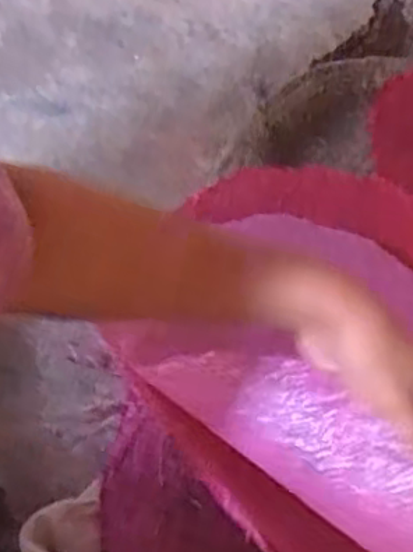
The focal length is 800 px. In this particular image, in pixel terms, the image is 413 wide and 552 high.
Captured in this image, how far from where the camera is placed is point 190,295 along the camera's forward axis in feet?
1.527

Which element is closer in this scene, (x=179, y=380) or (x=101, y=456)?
(x=179, y=380)

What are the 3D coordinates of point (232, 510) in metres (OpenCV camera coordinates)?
(0.016, 0.158, 0.569)

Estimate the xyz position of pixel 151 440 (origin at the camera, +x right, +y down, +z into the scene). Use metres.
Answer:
(-0.049, 0.142, 0.711)

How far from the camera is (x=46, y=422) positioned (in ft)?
2.360

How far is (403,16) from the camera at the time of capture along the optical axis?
1082 mm

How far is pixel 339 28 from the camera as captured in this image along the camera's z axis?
1021 mm

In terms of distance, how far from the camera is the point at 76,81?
93.0cm

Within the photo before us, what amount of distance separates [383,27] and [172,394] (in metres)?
0.677

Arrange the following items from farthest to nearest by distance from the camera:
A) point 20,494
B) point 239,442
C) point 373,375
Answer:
1. point 20,494
2. point 239,442
3. point 373,375

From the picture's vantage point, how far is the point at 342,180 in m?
0.878

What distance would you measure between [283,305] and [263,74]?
570 millimetres

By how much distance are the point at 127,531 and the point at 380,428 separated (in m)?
0.265

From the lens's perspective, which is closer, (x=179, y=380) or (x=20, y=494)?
(x=179, y=380)

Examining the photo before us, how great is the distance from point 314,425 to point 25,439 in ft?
0.957

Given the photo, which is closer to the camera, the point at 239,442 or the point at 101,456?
the point at 239,442

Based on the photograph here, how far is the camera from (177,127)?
89.3 cm

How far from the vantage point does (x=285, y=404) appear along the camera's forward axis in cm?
53.7

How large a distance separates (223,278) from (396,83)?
640 millimetres

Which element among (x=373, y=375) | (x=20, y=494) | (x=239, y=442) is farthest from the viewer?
(x=20, y=494)

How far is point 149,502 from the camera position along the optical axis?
0.687m

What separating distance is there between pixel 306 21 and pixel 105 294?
26.26 inches

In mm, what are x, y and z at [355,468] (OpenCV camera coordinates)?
(91, 118, 523)
